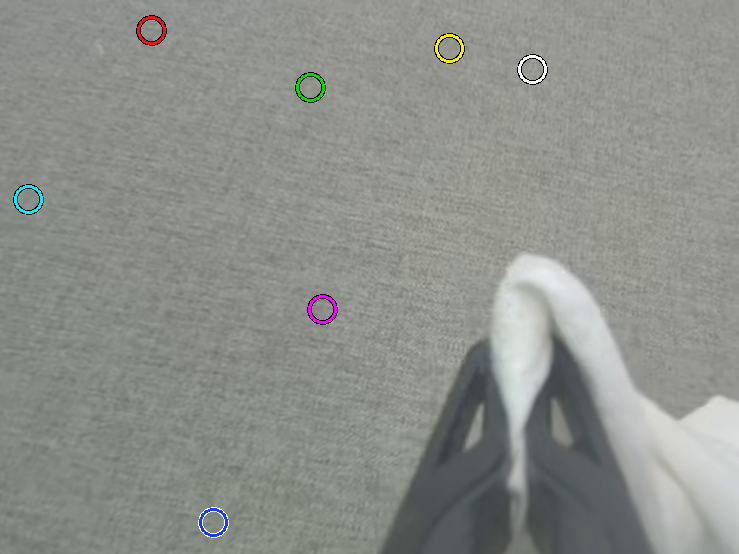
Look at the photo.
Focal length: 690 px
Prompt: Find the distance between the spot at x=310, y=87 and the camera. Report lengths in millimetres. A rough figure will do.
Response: 250

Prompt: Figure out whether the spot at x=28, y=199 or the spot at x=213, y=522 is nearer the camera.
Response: spot at x=213, y=522

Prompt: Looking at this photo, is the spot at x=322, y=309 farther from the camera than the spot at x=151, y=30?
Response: No.

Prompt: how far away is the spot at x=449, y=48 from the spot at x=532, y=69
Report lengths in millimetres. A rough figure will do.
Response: 32

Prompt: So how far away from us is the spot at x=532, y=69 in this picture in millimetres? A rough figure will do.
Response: 259

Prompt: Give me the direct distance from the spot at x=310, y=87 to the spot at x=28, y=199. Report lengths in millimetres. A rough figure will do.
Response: 90

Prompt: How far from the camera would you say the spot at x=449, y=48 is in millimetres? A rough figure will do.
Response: 266

